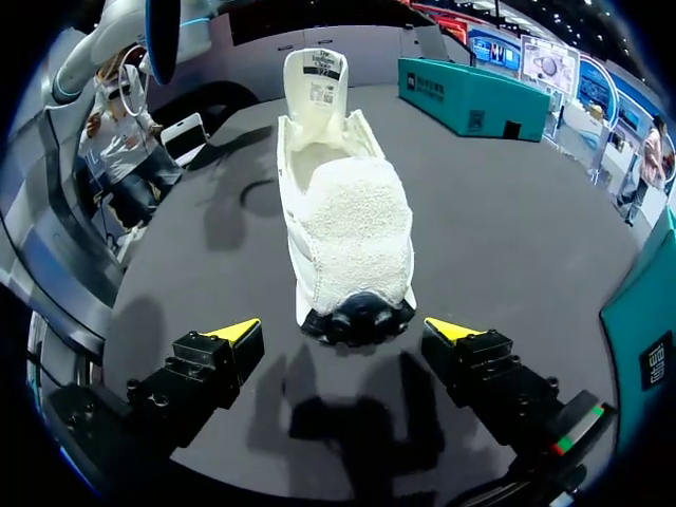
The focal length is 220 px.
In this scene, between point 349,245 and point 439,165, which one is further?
point 439,165

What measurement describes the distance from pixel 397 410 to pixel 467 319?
0.294 ft

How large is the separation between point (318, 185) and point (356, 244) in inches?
1.04

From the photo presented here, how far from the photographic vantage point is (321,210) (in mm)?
80

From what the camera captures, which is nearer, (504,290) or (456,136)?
(504,290)

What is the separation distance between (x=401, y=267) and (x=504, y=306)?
13.7cm

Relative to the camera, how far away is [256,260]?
0.712ft

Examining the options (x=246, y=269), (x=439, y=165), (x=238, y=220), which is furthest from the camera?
(x=439, y=165)

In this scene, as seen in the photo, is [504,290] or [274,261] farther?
[274,261]

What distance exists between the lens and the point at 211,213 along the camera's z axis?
11.07 inches

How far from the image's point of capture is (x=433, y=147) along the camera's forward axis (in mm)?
340

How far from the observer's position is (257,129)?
510 mm

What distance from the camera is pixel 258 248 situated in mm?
226

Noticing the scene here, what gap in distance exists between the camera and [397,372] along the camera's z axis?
5.38 inches

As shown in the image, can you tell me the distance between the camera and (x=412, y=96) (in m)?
0.514

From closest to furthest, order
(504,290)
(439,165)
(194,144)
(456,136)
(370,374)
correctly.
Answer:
(370,374), (504,290), (439,165), (456,136), (194,144)

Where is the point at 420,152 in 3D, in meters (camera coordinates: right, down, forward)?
(0.127, -0.148, 0.329)

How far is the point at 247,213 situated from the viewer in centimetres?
26.8

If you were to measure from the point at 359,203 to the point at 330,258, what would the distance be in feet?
0.085

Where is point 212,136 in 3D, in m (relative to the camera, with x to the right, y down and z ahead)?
(-0.409, -0.334, 0.561)

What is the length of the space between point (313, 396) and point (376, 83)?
277.4 centimetres

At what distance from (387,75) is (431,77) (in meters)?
2.247

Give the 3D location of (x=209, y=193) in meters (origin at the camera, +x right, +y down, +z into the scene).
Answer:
(-0.222, -0.082, 0.320)
